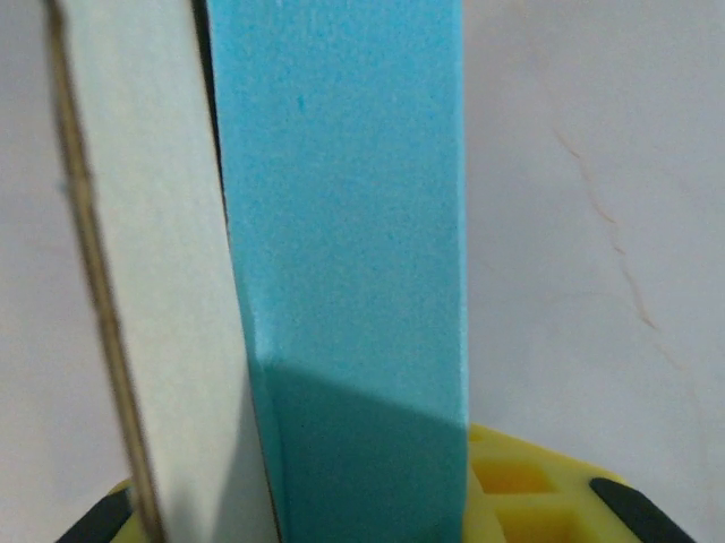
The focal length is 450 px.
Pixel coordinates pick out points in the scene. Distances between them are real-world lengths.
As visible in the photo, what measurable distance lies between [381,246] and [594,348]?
177mm

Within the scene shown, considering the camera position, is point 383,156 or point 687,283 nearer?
point 383,156

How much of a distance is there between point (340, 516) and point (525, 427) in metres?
0.178

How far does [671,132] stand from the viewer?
0.587 feet

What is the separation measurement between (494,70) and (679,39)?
0.231ft

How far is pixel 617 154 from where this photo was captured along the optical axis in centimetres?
18.7

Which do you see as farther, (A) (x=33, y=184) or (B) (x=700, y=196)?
(A) (x=33, y=184)

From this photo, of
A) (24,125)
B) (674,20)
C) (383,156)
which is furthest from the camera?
(24,125)

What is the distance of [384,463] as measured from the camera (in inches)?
2.42

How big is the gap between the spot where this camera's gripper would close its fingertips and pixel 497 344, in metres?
0.137

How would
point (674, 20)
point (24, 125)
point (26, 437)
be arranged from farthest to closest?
point (26, 437) > point (24, 125) > point (674, 20)

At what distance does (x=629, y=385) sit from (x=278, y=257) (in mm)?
195

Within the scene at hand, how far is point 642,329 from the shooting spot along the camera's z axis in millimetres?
191

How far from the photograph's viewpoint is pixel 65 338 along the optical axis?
13.27 inches

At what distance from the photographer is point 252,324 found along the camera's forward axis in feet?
0.200

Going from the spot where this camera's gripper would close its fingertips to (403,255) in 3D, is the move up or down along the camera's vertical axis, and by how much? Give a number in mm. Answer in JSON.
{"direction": "up", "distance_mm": 37}

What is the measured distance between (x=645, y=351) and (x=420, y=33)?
189 millimetres

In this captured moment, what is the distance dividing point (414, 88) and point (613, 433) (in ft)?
0.668

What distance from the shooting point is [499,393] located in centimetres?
21.8

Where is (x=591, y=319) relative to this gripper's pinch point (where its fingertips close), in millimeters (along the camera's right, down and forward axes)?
(101, -13, 105)

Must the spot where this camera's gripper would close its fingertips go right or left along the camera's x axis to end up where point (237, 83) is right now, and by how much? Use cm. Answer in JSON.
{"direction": "left", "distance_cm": 1.8}

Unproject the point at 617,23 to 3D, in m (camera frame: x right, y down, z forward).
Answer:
(0.105, -0.102, 0.181)

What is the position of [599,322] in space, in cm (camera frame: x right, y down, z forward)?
(10.5, 2.3, 19.7)

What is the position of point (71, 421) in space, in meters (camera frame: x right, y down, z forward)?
(-0.229, 0.118, 0.346)

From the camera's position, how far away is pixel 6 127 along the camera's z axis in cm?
33.2

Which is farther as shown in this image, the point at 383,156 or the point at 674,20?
the point at 674,20

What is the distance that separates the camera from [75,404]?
1.123 ft
